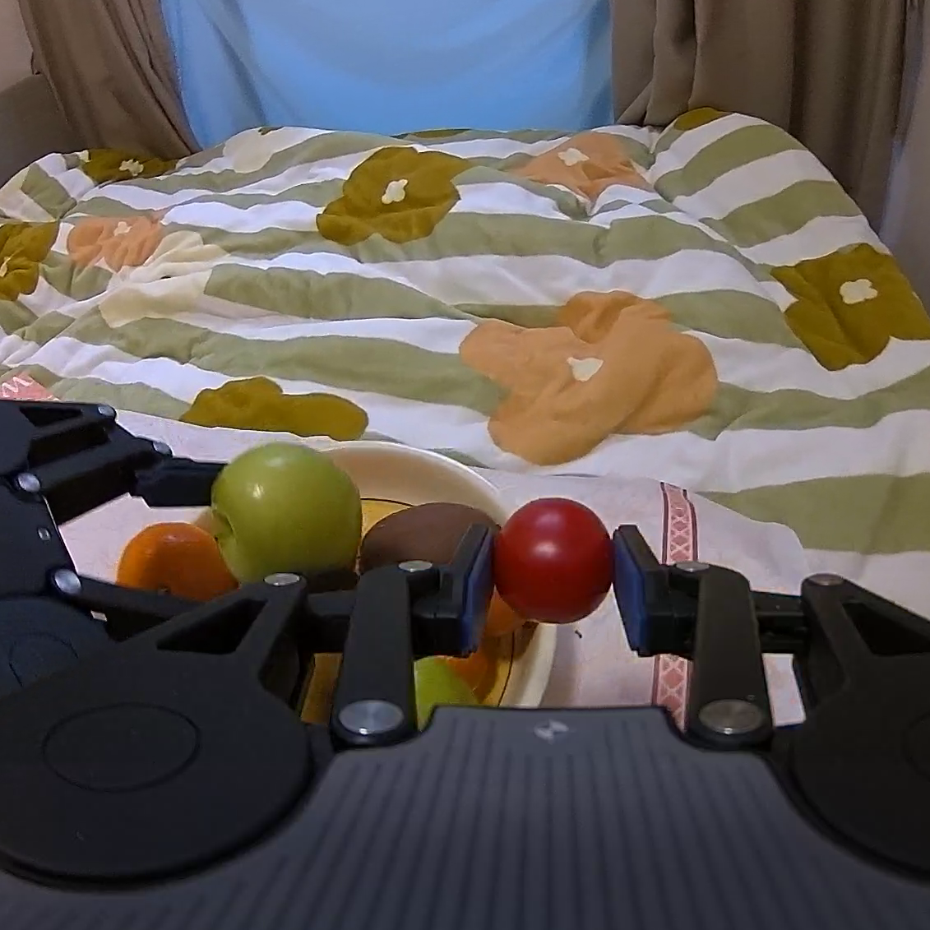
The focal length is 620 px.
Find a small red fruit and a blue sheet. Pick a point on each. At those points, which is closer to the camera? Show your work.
Small red fruit: at (552, 571), depth ~ 12.9 cm
Blue sheet: at (390, 11), depth ~ 118.8 cm
Compare the depths: 12.9 < 118.8
Answer: small red fruit
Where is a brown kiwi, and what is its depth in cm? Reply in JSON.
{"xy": [429, 533], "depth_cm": 26.2}
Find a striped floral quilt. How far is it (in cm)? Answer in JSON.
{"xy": [540, 283], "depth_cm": 74.9}
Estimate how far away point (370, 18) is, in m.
1.200
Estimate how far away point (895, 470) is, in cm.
49.1
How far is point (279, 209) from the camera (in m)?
0.947
